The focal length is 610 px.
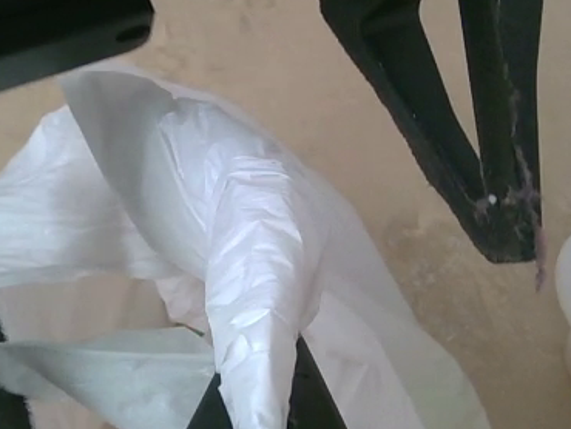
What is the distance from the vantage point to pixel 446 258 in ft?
1.313

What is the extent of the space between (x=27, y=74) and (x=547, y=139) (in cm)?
40.8

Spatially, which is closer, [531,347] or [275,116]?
[531,347]

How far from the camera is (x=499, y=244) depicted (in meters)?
0.121

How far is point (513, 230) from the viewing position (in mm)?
116

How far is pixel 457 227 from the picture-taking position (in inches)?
16.18

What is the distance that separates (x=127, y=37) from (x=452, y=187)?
0.241 ft

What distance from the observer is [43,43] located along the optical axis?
10.7 cm

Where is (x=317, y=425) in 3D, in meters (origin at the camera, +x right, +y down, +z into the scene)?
(0.003, 0.023, 0.070)

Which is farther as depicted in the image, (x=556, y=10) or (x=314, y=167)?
(x=556, y=10)

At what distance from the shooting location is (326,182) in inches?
16.43

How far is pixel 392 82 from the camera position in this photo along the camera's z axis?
0.442 ft

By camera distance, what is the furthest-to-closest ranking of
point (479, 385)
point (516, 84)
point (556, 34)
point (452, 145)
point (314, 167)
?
point (556, 34) > point (314, 167) > point (479, 385) > point (452, 145) > point (516, 84)

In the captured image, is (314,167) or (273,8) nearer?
(314,167)

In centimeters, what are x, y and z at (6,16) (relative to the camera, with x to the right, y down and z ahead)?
(-5.0, -3.5, 10.4)

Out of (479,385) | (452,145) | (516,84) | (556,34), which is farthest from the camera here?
(556,34)

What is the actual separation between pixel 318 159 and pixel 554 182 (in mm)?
164

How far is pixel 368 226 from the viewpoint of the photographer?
1.342 ft

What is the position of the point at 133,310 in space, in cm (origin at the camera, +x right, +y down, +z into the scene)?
(-9.3, 5.8, 37.3)

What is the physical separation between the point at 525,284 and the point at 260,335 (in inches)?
13.83

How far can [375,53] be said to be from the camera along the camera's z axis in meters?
0.135

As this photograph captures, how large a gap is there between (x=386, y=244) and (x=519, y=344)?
0.098 m
